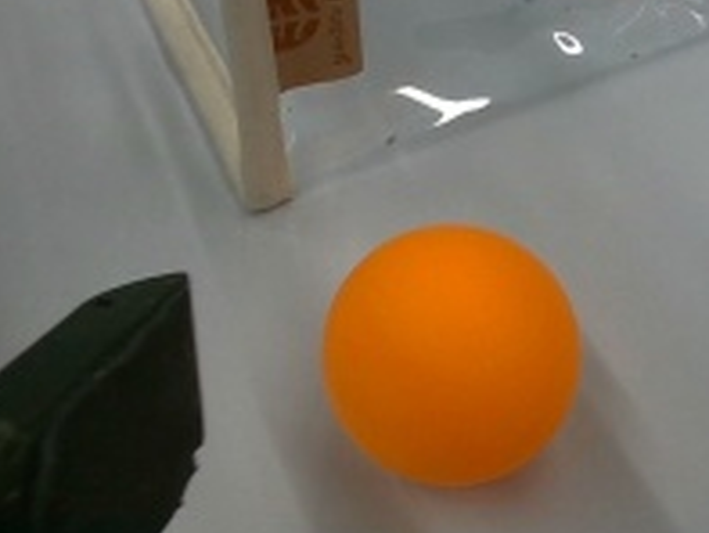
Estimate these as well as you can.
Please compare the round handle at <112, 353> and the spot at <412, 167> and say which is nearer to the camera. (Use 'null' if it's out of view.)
null
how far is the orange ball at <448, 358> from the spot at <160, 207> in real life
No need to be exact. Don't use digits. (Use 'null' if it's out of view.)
nine centimetres
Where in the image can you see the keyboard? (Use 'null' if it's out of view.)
null
